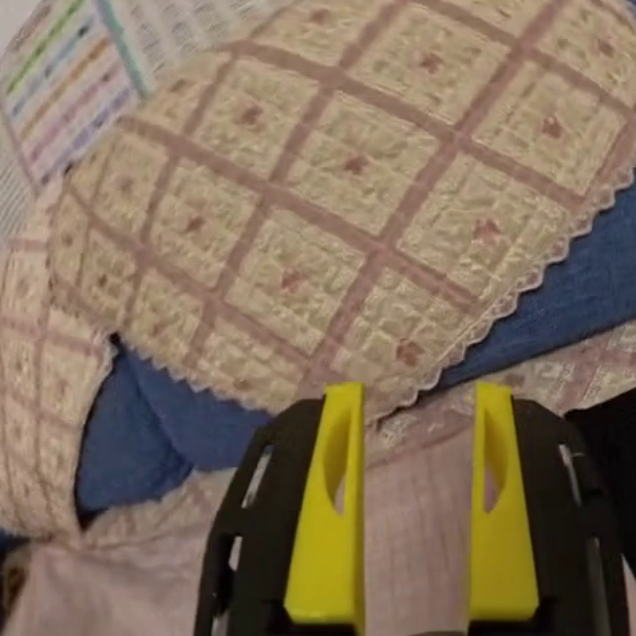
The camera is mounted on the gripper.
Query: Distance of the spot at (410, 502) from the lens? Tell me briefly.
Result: 13.6 in or so.
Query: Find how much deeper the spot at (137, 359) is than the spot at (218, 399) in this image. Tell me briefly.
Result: 3.8 in farther.
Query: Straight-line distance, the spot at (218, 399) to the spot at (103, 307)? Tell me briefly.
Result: 10.6 in
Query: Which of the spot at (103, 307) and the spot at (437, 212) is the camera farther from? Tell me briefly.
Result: The farther one is the spot at (103, 307).
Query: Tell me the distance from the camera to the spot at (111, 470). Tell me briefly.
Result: Roughly 24.4 in.
